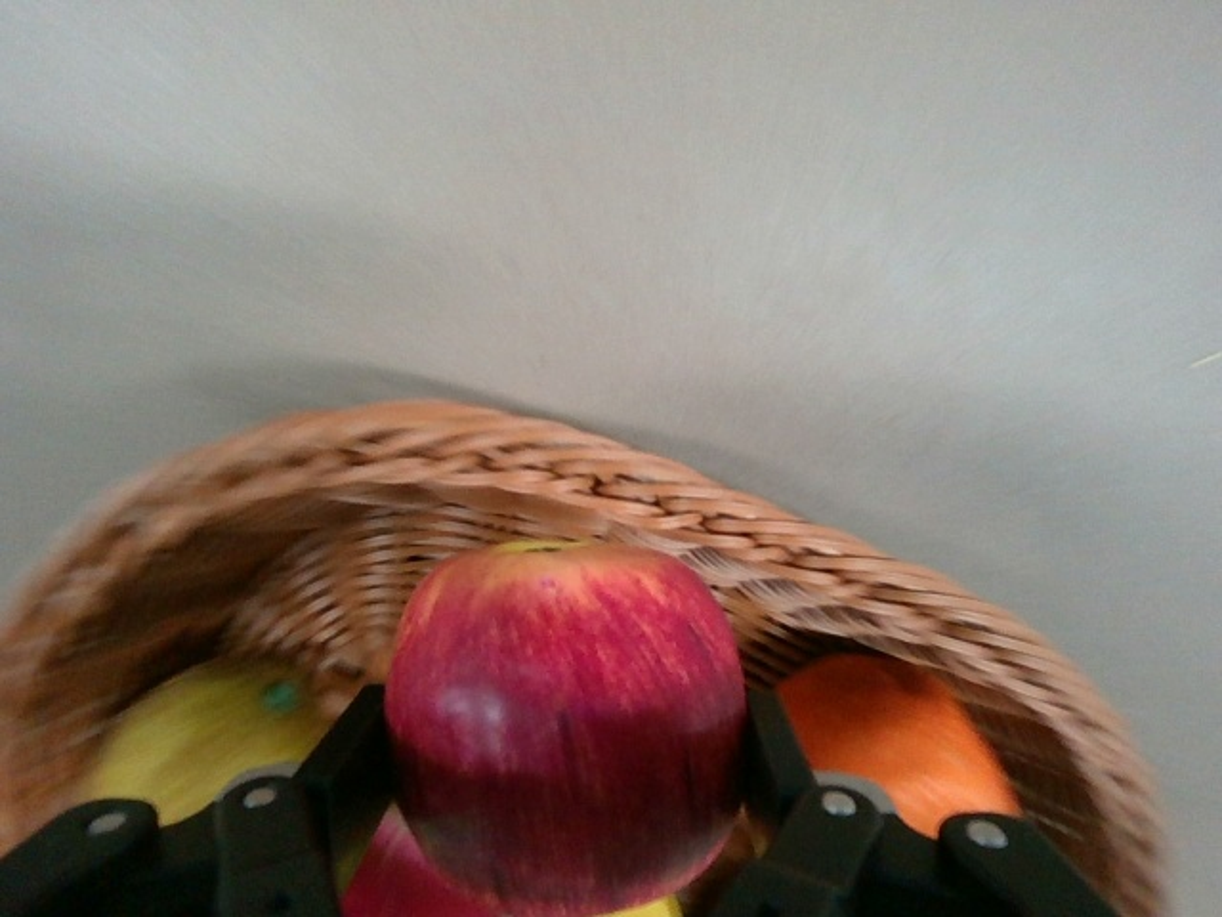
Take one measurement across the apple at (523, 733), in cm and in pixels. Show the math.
True size ≈ 6.3 cm
Opposite edges: (391, 740), (742, 723)
Apparent size = √((742 − 391)² + (740 − 723)²) = 351 px
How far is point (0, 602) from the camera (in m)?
0.23
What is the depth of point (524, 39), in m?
0.20
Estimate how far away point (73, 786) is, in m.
0.19
